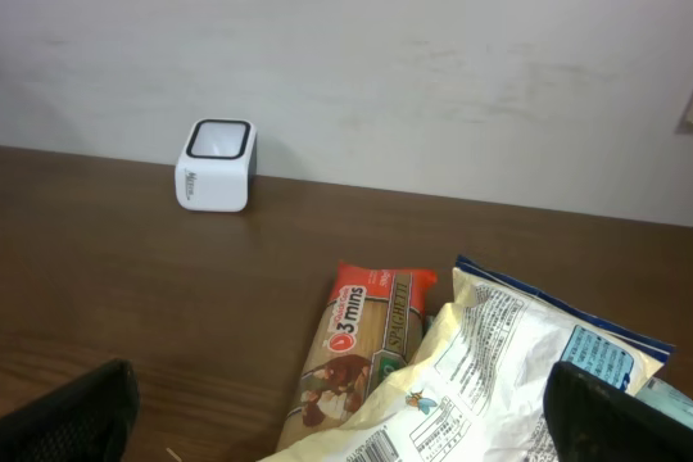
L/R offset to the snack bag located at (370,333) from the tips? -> The lateral shift required before the jaws line up with the snack bag located at (370,333) is 2.2 cm right.
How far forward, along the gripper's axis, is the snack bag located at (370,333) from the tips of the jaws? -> Looking down the gripper's axis, the fingertips are behind the snack bag located at (370,333) by 17.2 cm.
